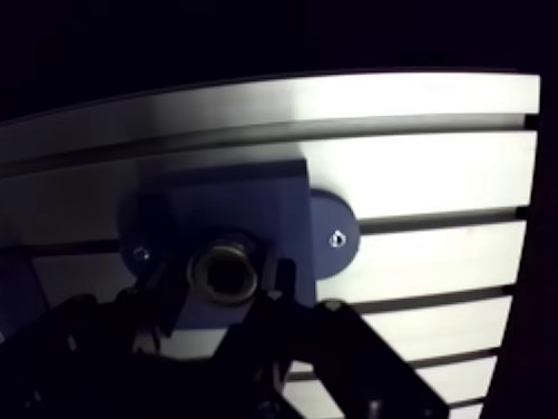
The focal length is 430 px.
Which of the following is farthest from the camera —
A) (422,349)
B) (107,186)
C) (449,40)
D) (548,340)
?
(548,340)

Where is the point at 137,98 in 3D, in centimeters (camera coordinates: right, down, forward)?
(-6.5, -5.1, 18.4)

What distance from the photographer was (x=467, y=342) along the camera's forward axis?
0.237 meters

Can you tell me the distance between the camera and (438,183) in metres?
0.197

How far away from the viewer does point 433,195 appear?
19.9cm

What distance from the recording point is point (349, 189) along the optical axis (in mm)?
199

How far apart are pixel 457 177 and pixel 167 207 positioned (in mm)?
136

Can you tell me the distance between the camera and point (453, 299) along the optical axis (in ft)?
0.747

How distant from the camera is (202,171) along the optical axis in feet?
0.627

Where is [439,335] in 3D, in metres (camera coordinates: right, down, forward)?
(0.096, 0.076, 0.235)

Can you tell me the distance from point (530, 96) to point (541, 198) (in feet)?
0.192

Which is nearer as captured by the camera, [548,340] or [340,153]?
[340,153]

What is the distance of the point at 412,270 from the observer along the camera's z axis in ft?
0.710

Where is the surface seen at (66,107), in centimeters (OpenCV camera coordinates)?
(-10.5, -5.0, 18.7)

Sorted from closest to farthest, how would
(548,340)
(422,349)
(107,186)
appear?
(107,186)
(422,349)
(548,340)

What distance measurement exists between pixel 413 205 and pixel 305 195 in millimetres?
61

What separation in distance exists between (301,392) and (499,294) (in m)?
0.138

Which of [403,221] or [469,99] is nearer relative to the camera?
[469,99]

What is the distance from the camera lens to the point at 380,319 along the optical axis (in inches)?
9.07

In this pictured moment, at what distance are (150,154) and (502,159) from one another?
0.565ft

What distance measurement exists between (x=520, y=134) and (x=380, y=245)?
92 mm

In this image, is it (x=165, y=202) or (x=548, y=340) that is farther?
(x=548, y=340)

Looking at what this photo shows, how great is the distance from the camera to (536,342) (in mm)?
258
